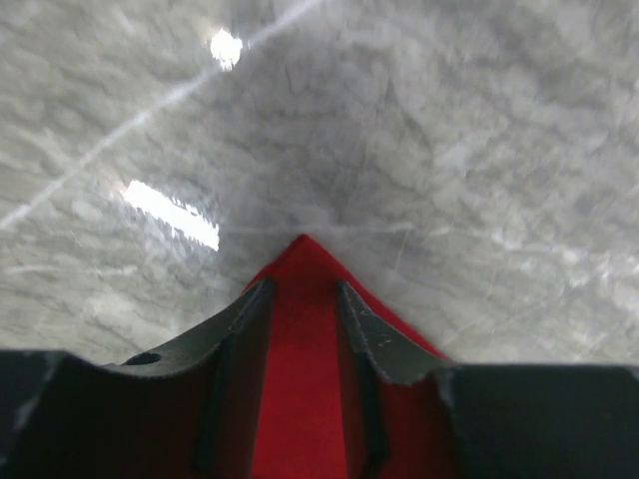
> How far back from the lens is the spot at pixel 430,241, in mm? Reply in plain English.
The estimated depth of the spot at pixel 430,241 from the camera is 154 mm.
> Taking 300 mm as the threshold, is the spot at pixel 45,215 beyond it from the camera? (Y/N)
N.
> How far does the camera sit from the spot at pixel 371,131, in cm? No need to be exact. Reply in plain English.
Relative to the camera, the spot at pixel 371,131 sits at a depth of 14 cm.
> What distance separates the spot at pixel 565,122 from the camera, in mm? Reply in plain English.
The range from the camera to the spot at pixel 565,122 is 142 mm.
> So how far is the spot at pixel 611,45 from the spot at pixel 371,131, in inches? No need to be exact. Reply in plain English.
The segment joining the spot at pixel 611,45 and the spot at pixel 371,131 has a length of 3 in.
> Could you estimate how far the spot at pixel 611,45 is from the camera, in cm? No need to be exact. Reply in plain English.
The distance between the lens and the spot at pixel 611,45 is 13 cm.
